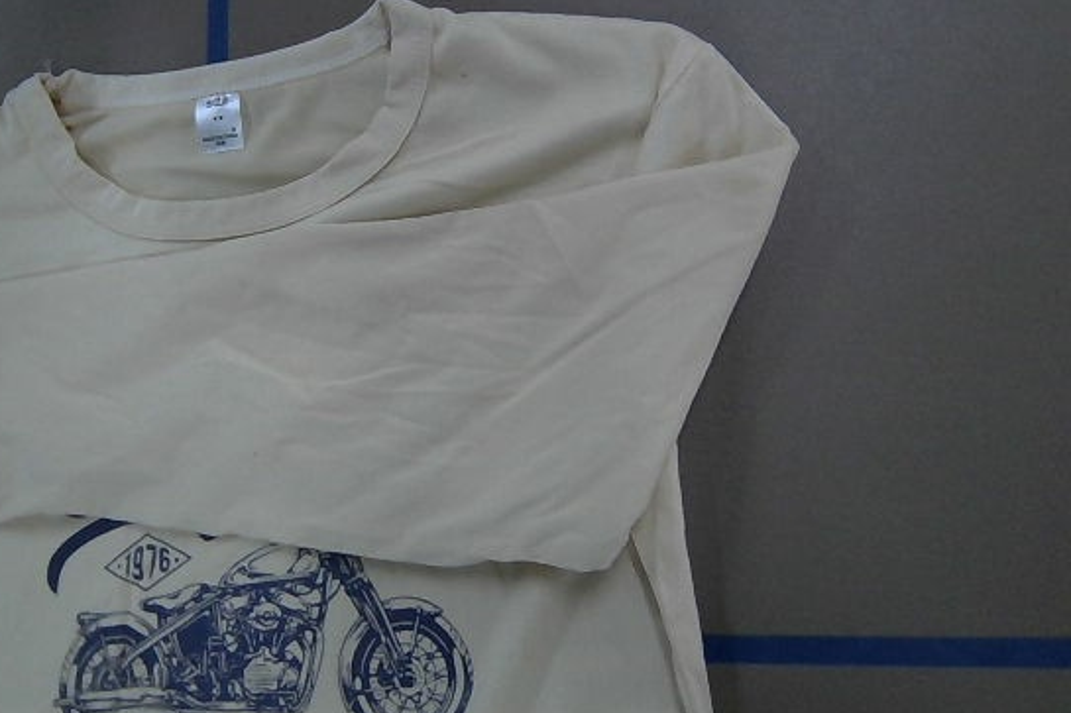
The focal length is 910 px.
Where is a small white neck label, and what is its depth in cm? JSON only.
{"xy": [217, 114], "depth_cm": 40.0}
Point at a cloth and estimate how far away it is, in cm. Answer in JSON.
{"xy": [399, 329], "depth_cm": 36.6}
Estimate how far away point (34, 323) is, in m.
0.404
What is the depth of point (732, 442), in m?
0.335
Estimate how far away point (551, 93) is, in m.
0.365
